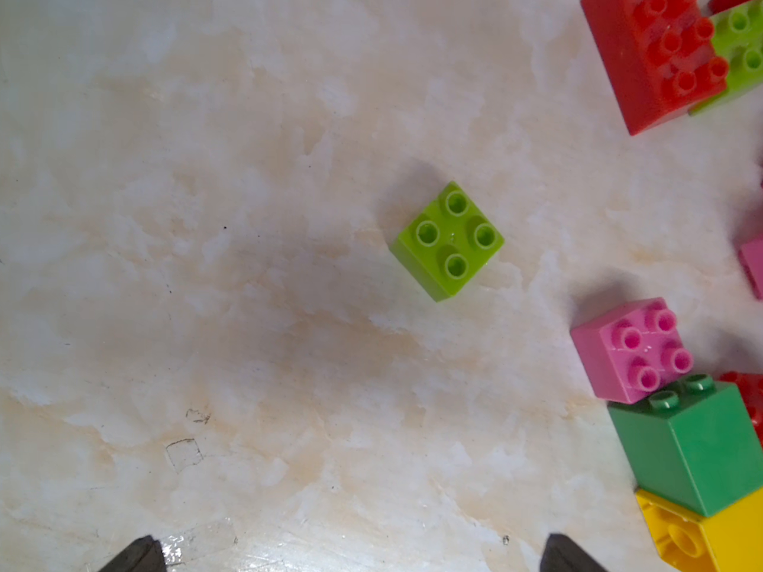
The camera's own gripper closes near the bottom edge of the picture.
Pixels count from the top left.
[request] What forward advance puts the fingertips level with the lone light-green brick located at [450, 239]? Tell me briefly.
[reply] 9.1 cm in the pointing direction.
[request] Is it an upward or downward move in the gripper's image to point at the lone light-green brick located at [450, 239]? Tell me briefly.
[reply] Up, as the camera sees it.
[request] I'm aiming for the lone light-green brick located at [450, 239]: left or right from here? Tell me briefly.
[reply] Hmm, right.
